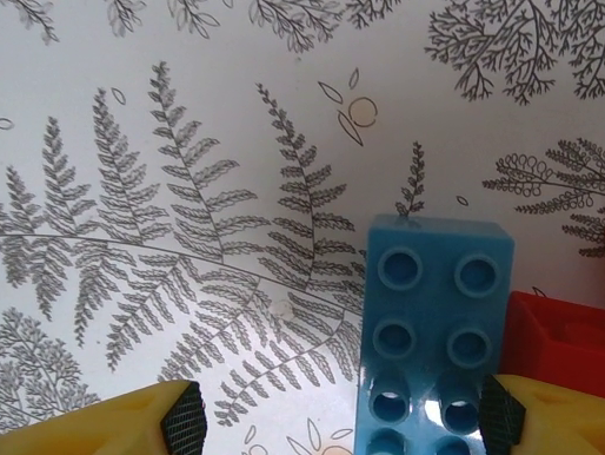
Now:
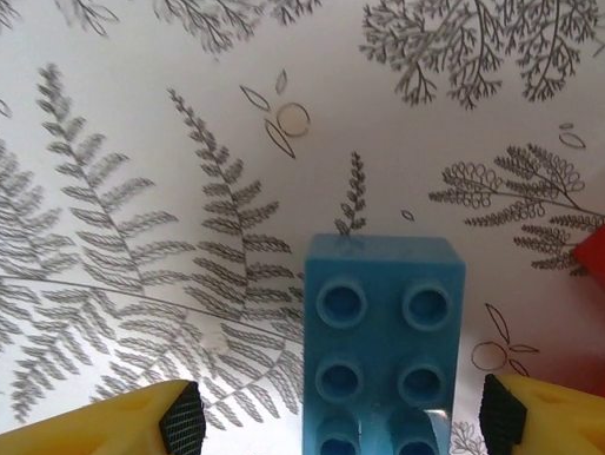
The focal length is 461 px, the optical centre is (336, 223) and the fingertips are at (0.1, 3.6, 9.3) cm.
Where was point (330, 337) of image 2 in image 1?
[388, 300]
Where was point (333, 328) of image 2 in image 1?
[391, 290]
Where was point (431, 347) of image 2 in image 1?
[479, 313]
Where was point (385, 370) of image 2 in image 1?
[436, 333]
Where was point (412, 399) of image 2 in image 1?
[460, 361]
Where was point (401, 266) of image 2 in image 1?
[455, 239]
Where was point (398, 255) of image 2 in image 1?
[452, 231]
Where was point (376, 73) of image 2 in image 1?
[438, 72]
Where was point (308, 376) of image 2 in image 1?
[366, 334]
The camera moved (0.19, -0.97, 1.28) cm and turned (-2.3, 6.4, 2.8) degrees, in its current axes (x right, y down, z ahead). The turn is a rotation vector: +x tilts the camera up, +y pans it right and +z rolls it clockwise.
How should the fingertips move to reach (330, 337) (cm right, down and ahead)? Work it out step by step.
Same point in image 1: (388, 300)
Lens distortion: small
With the camera's turn undone = (388, 300) rotated by (2.3, -6.4, -2.8) degrees = (339, 279)
Shift in y = 279 - 337 = -58 px
Pixels from centre = 279 - 223 = 56 px
Depth = (focal length * move down - pixels from centre * move ahead) / shift = (461 * (-0.97) - 56 * 1.28) / (-58) = (-447.17 - 71.68) / (-58) = -518.85 / (-58) = 8.9 cm
Right of the camera = (x - centre x) * depth / focal length = (330 - 336) * 8.9 / 461 = -0.1 cm
Down from the camera = (y - centre y) * depth / focal length = (337 - 223) * 8.9 / 461 = 2.2 cm
From the fingertips = (right, down, depth) - fingertips = (-0.1, 2.2, 8.9) - (0.1, 3.6, 9.3) = (-0.2, -1.4, -0.4) cm
Between the fingers? maybe
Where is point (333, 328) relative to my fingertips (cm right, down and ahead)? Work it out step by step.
Same point in image 1: (391, 290)
Lens distortion: small
With the camera's turn undone = (391, 290) rotated by (2.3, -6.4, -2.8) degrees = (342, 269)
Shift in y = 269 - 328 = -59 px
Pixels from centre = 269 - 223 = 46 px
Depth = (focal length * move down - pixels from centre * move ahead) / shift = (461 * (-0.97) - 46 * 1.28) / (-59) = (-447.17 - 58.88) / (-59) = -506.05 / (-59) = 8.6 cm
Right of the camera = (x - centre x) * depth / focal length = (333 - 336) * 8.6 / 461 = -0.1 cm
Down from the camera = (y - centre y) * depth / focal length = (328 - 223) * 8.6 / 461 = 2.0 cm
From the fingertips = (right, down, depth) - fingertips = (-0.1, 2.0, 8.6) - (0.1, 3.6, 9.3) = (-0.2, -1.6, -0.7) cm
Between the fingers? maybe
